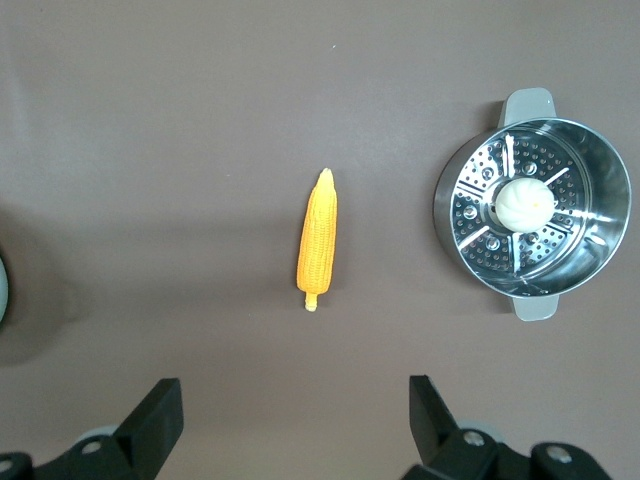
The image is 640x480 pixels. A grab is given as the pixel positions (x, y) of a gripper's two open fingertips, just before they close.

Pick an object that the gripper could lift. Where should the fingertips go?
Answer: [[294, 238], [340, 245]]

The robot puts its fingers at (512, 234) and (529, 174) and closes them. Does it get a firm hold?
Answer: Yes

